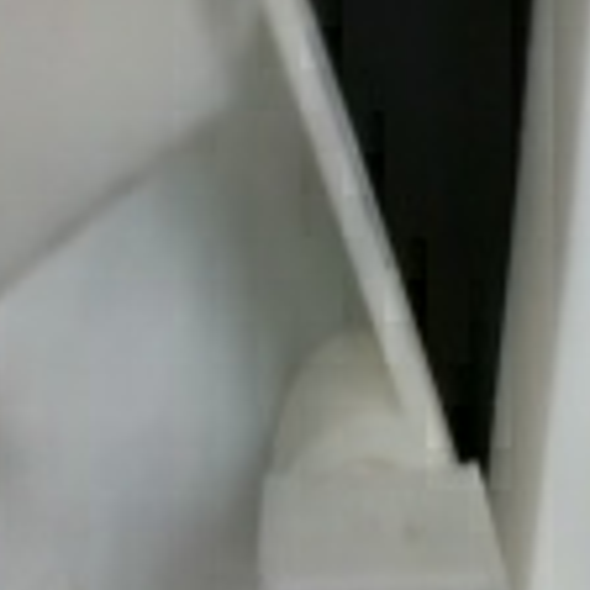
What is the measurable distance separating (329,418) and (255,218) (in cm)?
2.6

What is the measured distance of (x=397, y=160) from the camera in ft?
0.47

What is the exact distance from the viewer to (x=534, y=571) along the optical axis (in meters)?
0.12

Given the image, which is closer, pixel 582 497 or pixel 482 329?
pixel 582 497

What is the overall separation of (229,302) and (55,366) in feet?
0.10

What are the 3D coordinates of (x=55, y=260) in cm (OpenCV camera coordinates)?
(-4.1, -0.3, 14.8)

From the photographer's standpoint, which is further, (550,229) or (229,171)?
(229,171)

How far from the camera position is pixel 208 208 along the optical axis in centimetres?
14.5

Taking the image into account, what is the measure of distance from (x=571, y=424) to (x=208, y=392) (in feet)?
0.21

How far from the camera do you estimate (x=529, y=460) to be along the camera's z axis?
124 mm

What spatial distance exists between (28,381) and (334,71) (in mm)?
62

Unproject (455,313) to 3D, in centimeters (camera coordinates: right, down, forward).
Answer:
(2.9, 0.2, 14.8)

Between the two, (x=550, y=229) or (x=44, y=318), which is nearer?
(x=550, y=229)

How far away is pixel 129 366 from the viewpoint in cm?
15.0

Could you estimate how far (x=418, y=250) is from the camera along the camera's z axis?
14.6 centimetres

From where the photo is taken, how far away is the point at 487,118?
14.3 centimetres

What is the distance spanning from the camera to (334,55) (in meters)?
0.14

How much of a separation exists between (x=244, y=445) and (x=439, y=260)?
0.04 m

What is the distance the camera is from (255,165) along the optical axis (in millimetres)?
143

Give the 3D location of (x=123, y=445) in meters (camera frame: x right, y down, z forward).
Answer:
(-0.031, 0.015, 0.152)
